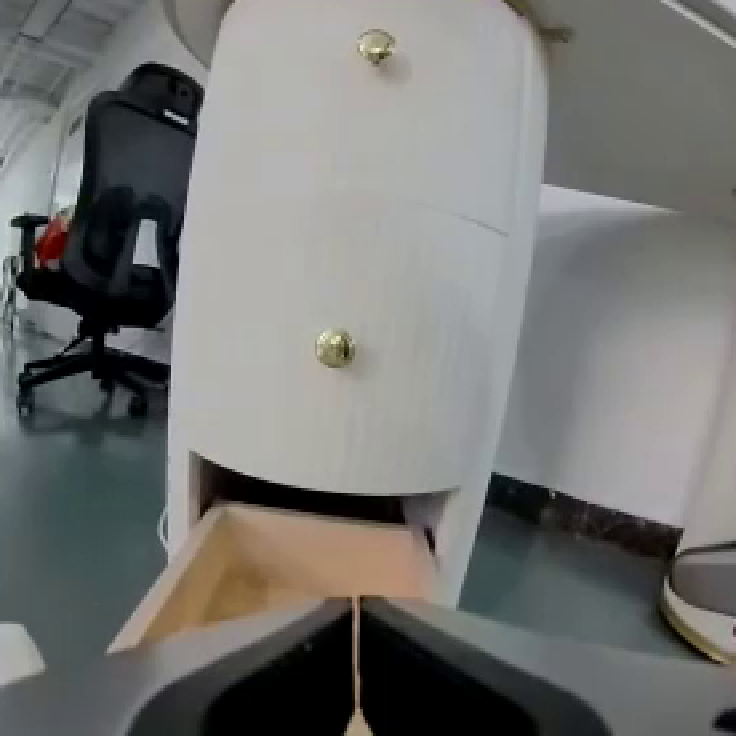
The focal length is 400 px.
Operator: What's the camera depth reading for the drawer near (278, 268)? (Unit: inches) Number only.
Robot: 10.9
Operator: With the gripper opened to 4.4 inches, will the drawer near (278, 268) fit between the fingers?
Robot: No.
